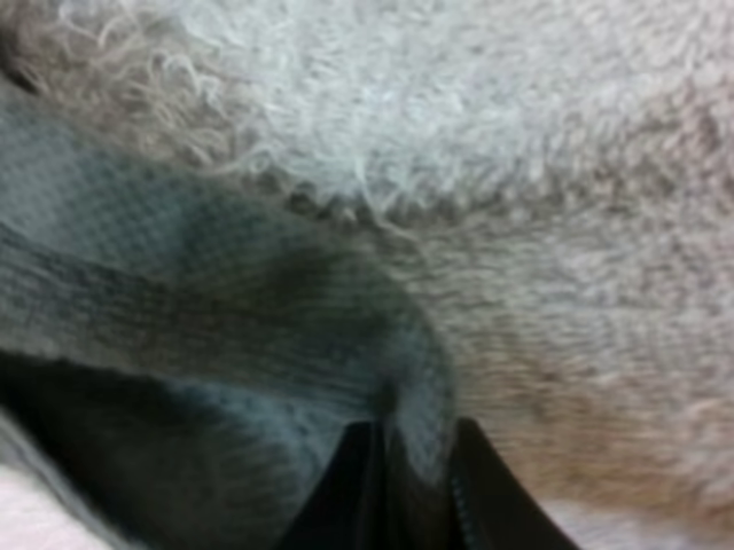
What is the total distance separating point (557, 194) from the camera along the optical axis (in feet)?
0.30

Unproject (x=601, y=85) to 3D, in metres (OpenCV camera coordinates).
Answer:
(0.027, -0.024, 0.083)

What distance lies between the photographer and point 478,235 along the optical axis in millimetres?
99

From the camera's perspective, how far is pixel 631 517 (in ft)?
0.37

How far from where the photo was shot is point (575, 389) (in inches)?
4.16

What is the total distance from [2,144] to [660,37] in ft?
0.35

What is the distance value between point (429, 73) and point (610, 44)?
0.02 metres

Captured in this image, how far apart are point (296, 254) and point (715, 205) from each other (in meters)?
0.07

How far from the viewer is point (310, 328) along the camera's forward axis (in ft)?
0.41

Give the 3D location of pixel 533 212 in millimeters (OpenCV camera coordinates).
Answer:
(21, -10, 93)

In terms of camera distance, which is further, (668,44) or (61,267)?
(61,267)

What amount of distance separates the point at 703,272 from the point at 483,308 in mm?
30

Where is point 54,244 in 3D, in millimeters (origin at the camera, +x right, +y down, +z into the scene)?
(-58, -7, 127)

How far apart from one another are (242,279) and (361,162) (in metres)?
0.04

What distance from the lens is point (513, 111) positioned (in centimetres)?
8.8

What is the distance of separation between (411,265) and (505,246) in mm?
16

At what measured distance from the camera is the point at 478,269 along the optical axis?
0.10 m

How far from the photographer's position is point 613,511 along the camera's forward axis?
115mm

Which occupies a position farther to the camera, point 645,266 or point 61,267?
point 61,267

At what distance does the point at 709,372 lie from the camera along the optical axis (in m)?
0.10
